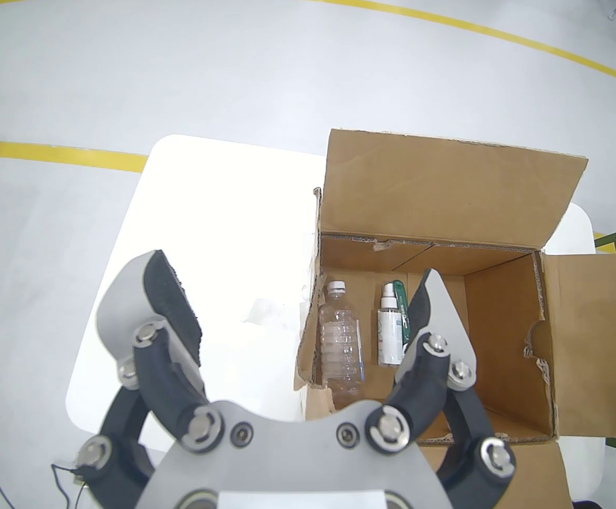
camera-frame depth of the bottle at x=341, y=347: 0.38 metres
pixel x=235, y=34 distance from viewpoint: 1.44 metres
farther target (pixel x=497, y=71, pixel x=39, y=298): pixel x=497, y=71
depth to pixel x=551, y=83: 1.50 metres
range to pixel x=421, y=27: 1.54 metres
